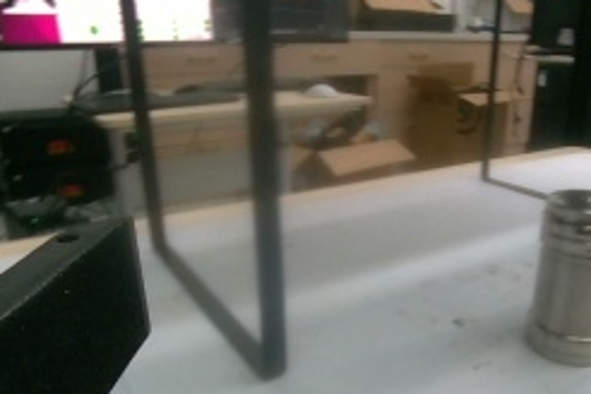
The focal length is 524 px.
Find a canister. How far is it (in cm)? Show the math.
Location: (582, 277)
Endpoints: (571, 364), (589, 191)
Span in the image = √((589 − 571)² + (364 − 191)²) = 174 px
Actual span ≈ 8.4 cm
Distance = focal length × actual span ÷ span in the image = 524 × 8.4 ÷ 174 = 25.3 cm
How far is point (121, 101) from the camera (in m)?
1.354
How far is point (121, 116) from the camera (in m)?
1.260
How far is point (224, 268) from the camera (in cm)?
35.7
